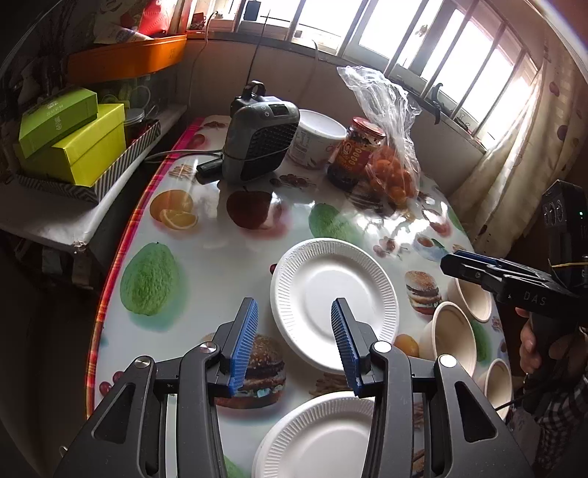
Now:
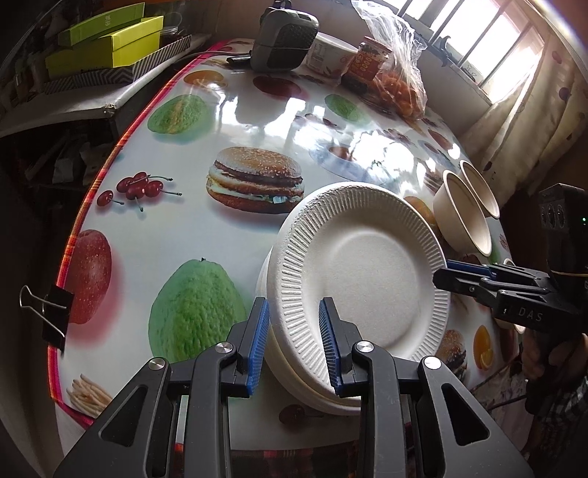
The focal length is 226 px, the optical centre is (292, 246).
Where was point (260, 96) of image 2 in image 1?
[235, 234]
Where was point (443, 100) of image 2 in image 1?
[436, 159]
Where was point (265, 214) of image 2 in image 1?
[251, 410]
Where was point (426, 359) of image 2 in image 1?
on the gripper
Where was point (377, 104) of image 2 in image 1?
[367, 199]
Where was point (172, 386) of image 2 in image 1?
on the gripper
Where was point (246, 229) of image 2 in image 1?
[237, 424]
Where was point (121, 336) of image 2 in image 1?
out of view
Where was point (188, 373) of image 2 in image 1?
on the gripper
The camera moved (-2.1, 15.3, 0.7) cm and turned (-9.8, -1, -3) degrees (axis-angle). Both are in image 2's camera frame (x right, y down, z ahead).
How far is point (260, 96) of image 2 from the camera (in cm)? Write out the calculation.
Match in image 1: (235, 234)
Lens distortion: too large to triangulate
Depth by eye ≈ 27.5 cm
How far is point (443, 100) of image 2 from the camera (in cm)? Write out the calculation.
Match in image 1: (436, 159)
Lens distortion: too large to triangulate
Depth by eye ≈ 55.4 cm
